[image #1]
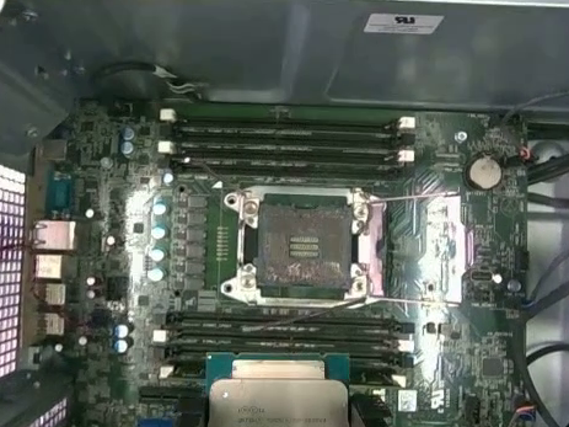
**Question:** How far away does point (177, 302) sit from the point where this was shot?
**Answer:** around 305 millimeters

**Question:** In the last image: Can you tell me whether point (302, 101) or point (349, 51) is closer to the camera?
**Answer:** point (349, 51)

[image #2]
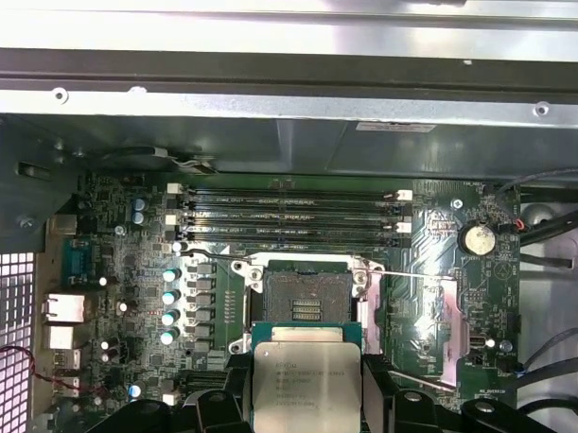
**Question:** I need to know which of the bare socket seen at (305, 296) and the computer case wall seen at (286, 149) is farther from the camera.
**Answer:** the bare socket

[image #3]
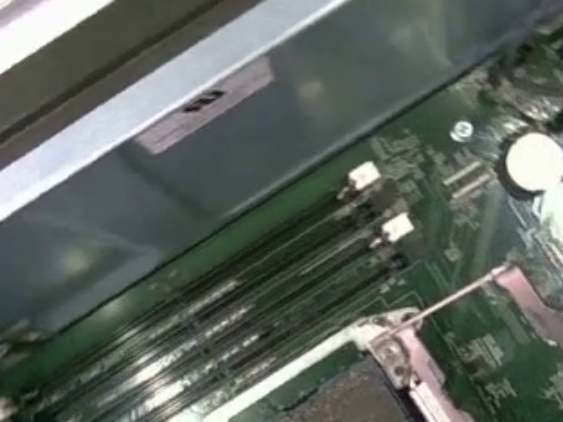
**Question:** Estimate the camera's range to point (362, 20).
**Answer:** around 134 millimeters

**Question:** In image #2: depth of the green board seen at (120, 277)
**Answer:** around 255 millimeters

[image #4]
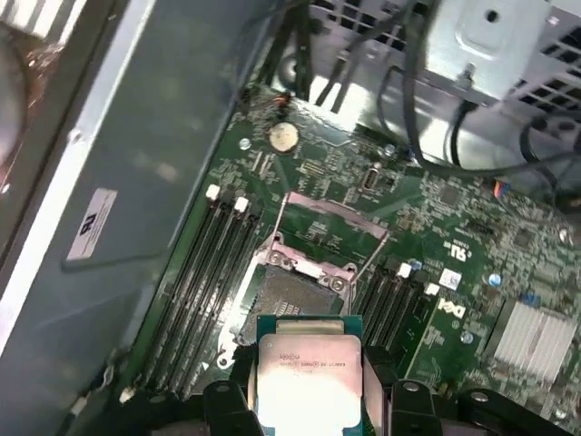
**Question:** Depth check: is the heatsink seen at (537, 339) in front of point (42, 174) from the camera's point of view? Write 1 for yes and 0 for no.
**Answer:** 0

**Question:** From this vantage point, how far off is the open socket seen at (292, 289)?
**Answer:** around 248 millimeters

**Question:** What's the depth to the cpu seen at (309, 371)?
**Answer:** around 144 millimeters

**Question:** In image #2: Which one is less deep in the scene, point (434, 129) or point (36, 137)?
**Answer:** point (434, 129)

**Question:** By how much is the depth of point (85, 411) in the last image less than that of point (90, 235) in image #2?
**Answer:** 38 millimeters

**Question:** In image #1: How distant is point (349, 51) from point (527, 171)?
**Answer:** around 168 millimeters

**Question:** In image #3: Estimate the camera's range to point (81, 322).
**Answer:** around 256 millimeters

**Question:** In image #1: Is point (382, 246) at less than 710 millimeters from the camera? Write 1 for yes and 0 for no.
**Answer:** 1

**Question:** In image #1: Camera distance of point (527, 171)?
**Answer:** around 333 millimeters

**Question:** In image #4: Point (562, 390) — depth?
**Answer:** around 246 millimeters

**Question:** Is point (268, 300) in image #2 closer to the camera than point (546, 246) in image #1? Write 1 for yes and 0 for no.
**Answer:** 1

